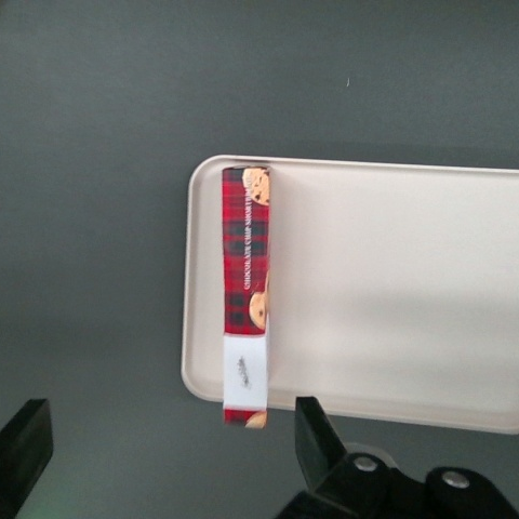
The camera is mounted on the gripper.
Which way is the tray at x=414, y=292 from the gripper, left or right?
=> right
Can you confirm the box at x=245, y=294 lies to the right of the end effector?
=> yes
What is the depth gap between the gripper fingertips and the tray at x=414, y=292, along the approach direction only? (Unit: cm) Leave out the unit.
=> 23.6
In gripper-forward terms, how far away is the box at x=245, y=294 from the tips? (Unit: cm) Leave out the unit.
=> 20.3
